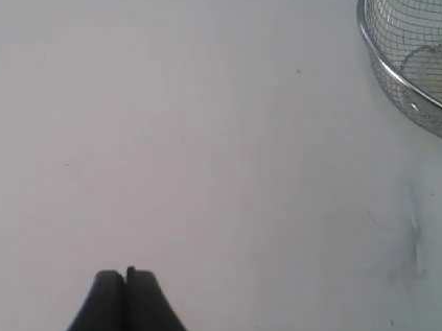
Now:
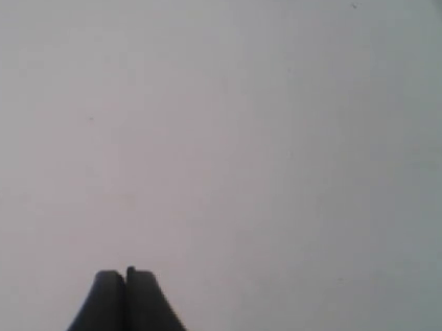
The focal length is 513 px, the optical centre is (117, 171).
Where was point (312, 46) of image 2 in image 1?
[258, 112]
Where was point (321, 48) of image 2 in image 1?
[264, 115]
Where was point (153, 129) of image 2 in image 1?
[119, 184]
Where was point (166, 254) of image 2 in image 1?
hidden
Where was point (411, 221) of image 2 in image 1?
[314, 285]
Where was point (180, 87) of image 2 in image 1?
[144, 143]
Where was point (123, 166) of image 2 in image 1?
[93, 218]
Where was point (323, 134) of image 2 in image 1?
[257, 200]
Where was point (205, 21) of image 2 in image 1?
[170, 76]
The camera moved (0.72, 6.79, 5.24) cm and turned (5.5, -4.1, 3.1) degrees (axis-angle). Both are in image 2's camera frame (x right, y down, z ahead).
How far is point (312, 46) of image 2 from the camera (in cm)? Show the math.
Same point in image 1: (258, 112)
Lens distortion: small
Corrected for the turn = (258, 112) rotated by (-5.5, 4.1, -3.1) degrees = (295, 152)
Disparity in y = 152 − 46 = 106 px
Pixels from centre = 152 − 171 = -19 px
Depth = (focal length × move down − pixels from centre × move ahead) / disparity = (513 × 6.79 − (-19) × 5.24) / 106 = (3483.27 − (-99.56)) / 106 = 3582.83 / 106 = 33.8 cm
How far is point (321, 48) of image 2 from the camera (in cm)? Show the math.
Same point in image 1: (264, 115)
Lens distortion: small
Corrected for the turn = (264, 115) rotated by (-5.5, 4.1, -3.1) degrees = (302, 155)
Disparity in y = 155 − 48 = 107 px
Pixels from centre = 155 − 171 = -16 px
Depth = (focal length × move down − pixels from centre × move ahead) / disparity = (513 × 6.79 − (-16) × 5.24) / 107 = (3483.27 − (-83.84)) / 107 = 3567.11 / 107 = 33.3 cm
